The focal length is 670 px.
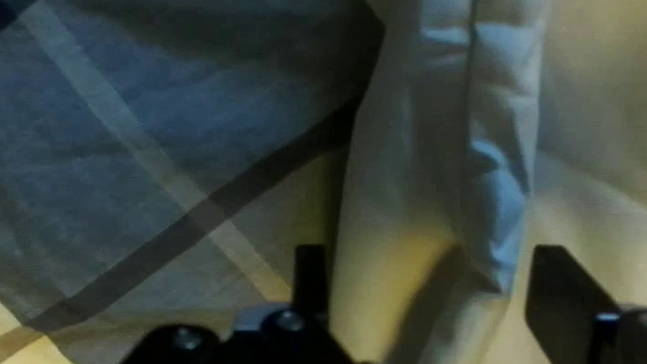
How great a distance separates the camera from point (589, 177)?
0.654 feet

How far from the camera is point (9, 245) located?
21.6 cm

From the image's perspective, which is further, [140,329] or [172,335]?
[140,329]

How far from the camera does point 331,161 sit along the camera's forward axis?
0.671ft

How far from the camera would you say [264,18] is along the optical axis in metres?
0.192

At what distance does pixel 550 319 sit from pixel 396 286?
5.0 centimetres

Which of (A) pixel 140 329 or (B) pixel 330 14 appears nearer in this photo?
(B) pixel 330 14

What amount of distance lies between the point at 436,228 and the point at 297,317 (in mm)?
73

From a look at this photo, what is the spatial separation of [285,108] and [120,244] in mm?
70

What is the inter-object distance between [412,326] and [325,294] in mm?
61

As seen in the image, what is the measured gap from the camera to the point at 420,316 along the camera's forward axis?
193mm

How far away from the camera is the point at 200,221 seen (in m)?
0.213

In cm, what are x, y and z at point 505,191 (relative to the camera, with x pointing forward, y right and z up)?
(17.3, 4.6, -0.2)

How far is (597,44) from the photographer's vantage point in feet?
0.601

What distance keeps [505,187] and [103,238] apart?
126 mm

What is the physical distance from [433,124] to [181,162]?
79 millimetres

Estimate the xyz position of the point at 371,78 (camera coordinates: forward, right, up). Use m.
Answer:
(0.182, 0.013, 0.028)

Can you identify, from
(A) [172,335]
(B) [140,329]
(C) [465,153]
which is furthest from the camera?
(B) [140,329]

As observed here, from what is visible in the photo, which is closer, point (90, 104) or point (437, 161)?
point (437, 161)

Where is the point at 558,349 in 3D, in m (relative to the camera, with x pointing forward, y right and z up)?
(0.147, 0.051, -0.037)

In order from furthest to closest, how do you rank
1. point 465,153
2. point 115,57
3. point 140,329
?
1. point 140,329
2. point 115,57
3. point 465,153

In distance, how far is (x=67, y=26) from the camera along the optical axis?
19.3cm

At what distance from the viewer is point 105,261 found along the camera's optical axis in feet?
0.713
